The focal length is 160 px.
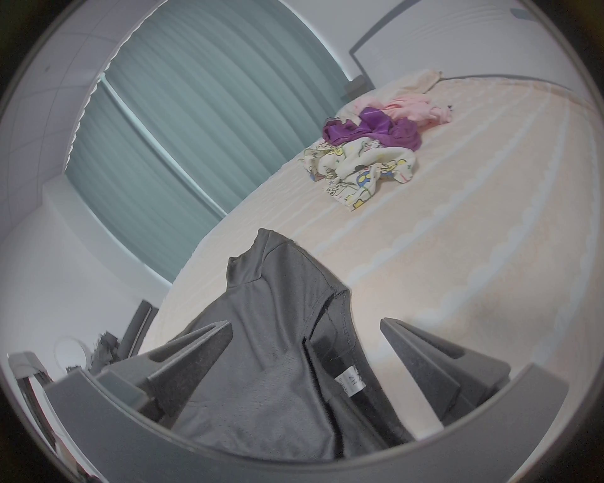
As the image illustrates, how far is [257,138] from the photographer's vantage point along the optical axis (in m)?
1.311

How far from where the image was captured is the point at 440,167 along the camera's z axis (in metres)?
0.178

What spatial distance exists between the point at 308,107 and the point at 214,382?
5.850 ft

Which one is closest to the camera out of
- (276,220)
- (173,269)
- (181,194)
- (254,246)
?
(254,246)

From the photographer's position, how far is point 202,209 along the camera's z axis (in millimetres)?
1586

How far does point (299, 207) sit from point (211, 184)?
1.490 metres

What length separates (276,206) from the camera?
52.0 cm

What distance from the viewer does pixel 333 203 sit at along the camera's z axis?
296 millimetres

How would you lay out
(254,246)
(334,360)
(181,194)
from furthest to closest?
(181,194) → (254,246) → (334,360)

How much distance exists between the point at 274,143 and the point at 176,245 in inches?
66.06

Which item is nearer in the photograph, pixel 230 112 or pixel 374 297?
pixel 374 297

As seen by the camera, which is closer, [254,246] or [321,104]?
[254,246]

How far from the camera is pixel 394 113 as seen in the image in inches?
10.53

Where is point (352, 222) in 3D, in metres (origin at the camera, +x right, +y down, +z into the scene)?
(0.073, -0.028, 0.226)

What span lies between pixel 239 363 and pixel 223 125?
5.603 ft

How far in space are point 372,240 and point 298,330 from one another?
13.2cm

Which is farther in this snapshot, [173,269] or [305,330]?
[173,269]

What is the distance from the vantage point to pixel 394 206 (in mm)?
193

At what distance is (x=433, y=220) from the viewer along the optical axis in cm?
14.3

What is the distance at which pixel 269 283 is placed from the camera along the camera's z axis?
234mm

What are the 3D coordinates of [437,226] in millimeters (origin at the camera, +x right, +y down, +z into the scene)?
(139, -16, 136)

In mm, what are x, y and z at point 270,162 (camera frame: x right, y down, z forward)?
(-294, -756, 1448)

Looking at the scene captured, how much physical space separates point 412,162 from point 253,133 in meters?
1.516
